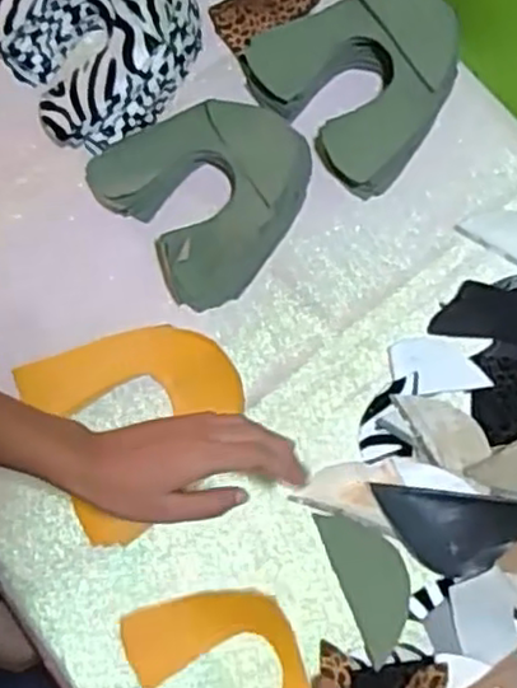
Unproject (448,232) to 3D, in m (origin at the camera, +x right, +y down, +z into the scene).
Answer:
(0.168, -0.101, 0.735)

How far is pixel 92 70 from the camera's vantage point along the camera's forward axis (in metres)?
0.677

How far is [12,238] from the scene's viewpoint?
693mm

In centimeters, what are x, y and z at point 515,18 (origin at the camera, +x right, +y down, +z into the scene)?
(21.8, -27.8, 69.0)

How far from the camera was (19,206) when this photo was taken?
70.1 centimetres

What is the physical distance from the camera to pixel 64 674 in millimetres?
619

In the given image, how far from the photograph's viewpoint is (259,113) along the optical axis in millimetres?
711

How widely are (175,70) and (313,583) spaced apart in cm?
45.0

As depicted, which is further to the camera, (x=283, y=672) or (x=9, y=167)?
(x=9, y=167)

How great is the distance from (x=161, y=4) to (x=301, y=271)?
263 mm

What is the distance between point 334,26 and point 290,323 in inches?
10.90

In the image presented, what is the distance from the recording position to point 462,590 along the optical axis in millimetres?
659

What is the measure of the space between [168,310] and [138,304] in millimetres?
27

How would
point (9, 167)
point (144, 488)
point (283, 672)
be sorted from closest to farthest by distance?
point (144, 488), point (283, 672), point (9, 167)

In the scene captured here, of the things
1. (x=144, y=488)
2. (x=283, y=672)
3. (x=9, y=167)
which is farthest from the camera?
(x=9, y=167)

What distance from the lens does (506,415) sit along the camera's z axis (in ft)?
2.278

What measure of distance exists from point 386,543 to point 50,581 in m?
0.261

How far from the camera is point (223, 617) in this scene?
644 mm

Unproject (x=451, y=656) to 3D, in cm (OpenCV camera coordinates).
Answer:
(14.1, 23.0, 64.7)

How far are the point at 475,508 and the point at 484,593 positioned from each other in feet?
0.207

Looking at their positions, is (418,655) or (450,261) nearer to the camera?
(418,655)

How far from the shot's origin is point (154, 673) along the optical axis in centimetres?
63.0
